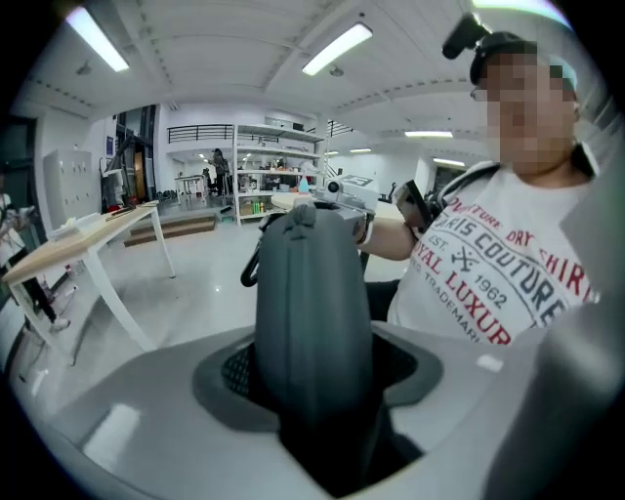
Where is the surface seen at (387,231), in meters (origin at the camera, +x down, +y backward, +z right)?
(-0.041, -0.323, 0.165)

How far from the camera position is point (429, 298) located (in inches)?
8.01

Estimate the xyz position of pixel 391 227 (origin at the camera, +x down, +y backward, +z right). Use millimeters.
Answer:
(-54, -329, 178)

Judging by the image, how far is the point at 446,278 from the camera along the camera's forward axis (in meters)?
0.18

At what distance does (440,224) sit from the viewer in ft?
0.72

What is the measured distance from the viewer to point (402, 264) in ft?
5.87

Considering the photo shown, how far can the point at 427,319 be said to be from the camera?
196 millimetres

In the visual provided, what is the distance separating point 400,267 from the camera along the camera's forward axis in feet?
5.67

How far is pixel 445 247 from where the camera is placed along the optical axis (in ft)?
0.63

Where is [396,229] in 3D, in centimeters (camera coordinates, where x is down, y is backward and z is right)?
(-5.0, -33.0, 19.5)

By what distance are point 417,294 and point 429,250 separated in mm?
84

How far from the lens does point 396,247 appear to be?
1.086 ft

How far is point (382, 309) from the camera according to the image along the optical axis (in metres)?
0.38
